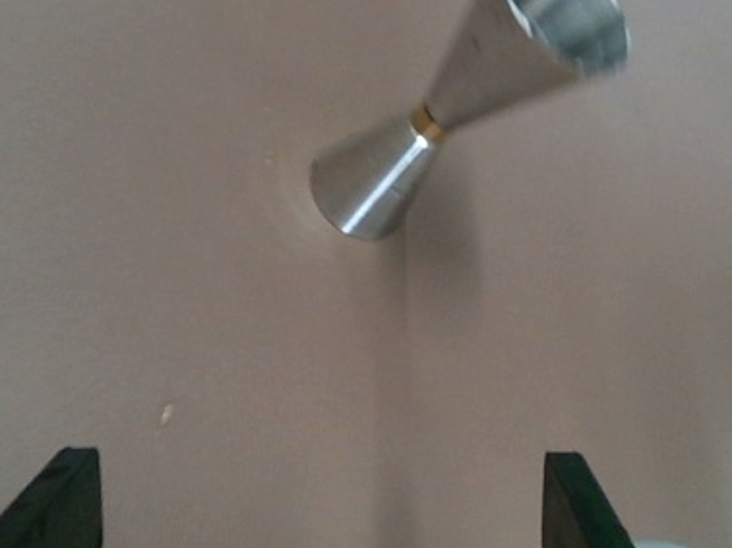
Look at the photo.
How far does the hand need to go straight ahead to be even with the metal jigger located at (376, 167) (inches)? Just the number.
3.8
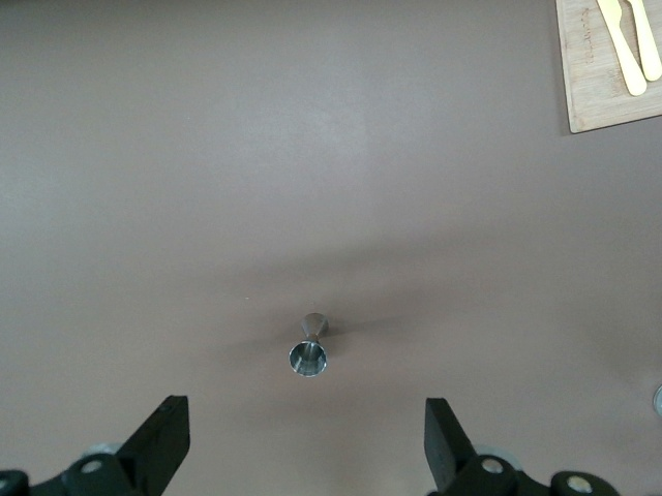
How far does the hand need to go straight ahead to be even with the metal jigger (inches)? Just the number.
13.3
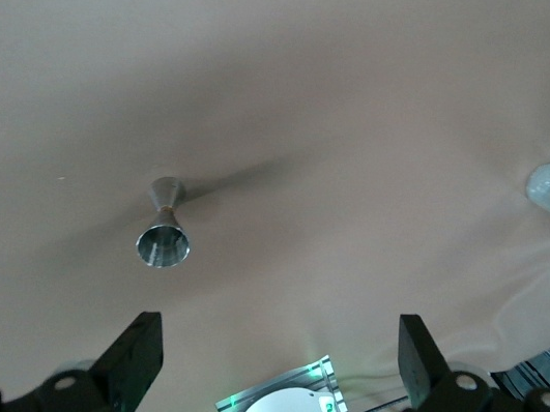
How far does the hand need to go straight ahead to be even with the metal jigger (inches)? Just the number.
8.5
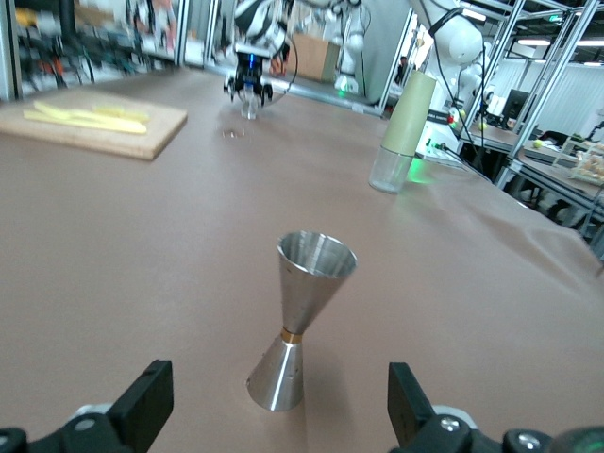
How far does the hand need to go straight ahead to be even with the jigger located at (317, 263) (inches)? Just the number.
2.6
